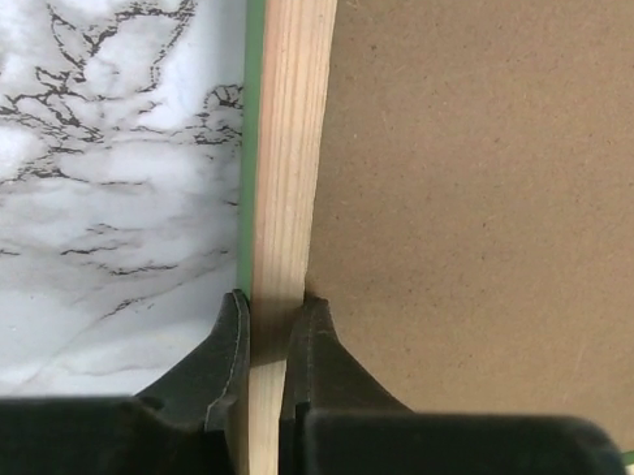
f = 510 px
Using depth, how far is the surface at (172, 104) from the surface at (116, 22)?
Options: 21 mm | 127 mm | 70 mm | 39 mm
21 mm
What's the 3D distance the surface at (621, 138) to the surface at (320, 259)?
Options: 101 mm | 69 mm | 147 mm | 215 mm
101 mm
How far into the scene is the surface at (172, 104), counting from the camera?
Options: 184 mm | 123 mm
123 mm
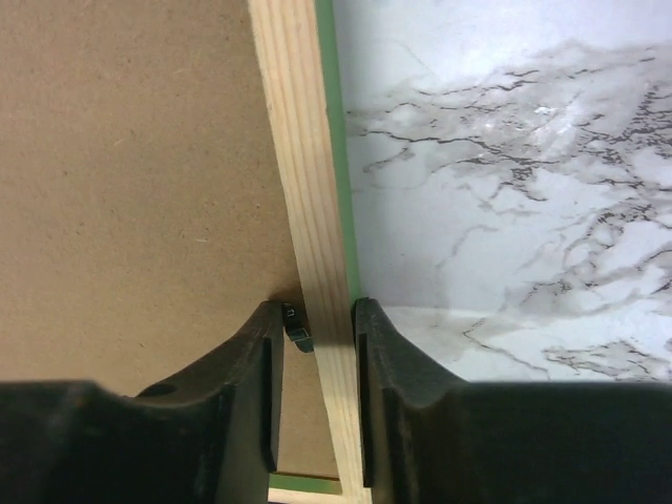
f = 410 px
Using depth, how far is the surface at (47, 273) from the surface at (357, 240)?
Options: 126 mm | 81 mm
126 mm
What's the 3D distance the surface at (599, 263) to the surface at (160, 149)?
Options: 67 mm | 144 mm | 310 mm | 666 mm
144 mm
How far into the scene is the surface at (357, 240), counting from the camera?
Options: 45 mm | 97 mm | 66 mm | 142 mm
142 mm
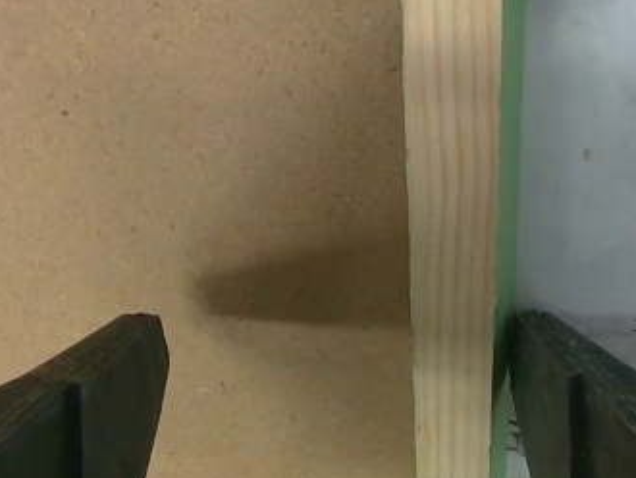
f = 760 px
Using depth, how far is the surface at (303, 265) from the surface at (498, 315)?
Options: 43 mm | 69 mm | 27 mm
43 mm
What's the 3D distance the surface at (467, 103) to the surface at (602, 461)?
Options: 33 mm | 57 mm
57 mm
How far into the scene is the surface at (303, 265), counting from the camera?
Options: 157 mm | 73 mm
157 mm
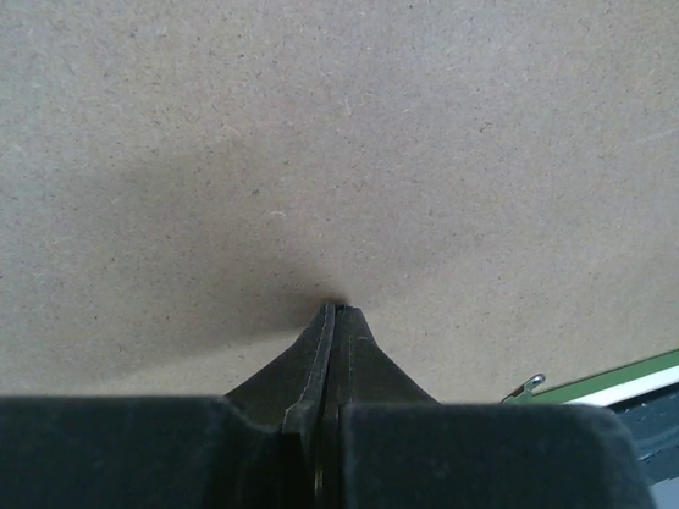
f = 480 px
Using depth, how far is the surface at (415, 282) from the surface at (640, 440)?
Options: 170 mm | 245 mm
245 mm
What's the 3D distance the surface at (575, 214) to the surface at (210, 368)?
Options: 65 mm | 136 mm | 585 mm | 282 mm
136 mm
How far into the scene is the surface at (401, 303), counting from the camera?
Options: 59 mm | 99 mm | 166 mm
166 mm
